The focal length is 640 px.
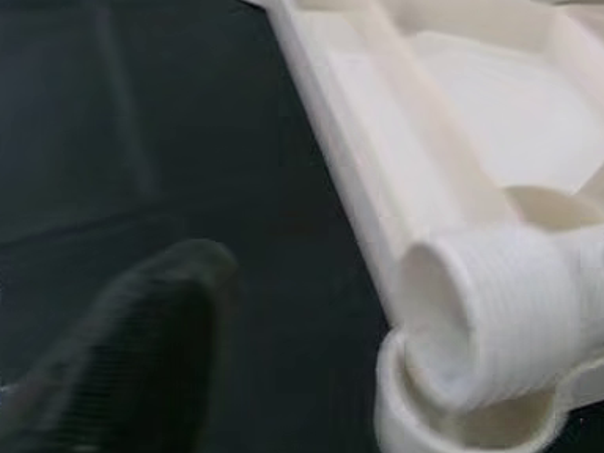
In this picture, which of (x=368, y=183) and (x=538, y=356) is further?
(x=368, y=183)

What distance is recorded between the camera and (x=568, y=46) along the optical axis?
0.363 meters

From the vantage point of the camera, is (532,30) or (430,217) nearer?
(430,217)

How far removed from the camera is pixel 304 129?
1.093ft

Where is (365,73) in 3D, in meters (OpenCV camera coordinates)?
(0.034, -0.082, 0.338)

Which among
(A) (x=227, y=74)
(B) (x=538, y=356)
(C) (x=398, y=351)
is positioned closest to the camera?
(B) (x=538, y=356)

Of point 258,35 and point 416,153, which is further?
point 258,35

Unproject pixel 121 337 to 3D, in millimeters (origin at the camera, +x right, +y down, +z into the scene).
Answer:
(-19, 12, 74)

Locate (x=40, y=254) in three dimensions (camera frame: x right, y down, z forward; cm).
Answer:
(-10.7, 1.1, 28.0)

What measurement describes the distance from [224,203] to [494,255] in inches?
6.27

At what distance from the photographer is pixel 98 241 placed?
11.17 inches

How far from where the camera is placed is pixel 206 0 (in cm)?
42.0

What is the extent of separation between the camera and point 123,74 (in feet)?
1.186

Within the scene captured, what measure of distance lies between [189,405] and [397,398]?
0.403 feet

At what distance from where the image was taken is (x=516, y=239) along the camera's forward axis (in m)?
0.169

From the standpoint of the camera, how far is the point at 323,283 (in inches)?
10.56

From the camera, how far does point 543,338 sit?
0.512 feet

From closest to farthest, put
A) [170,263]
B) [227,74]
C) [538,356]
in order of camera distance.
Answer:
[170,263]
[538,356]
[227,74]

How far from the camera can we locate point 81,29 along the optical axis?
39.2 cm

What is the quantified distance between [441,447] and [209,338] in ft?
0.383

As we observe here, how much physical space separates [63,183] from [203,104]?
81 millimetres

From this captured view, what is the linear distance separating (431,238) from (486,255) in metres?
0.016

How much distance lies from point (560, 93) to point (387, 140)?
12.6cm
